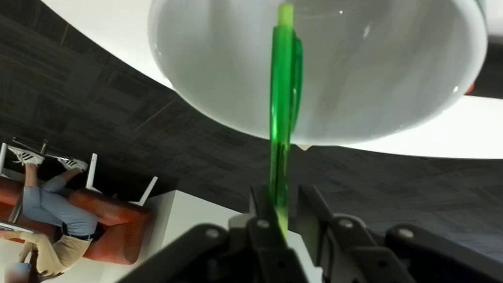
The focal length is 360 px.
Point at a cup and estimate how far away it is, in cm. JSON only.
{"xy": [395, 44], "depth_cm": 17.7}
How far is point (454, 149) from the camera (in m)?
0.348
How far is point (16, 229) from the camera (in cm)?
338.9
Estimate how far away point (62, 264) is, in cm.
359.6
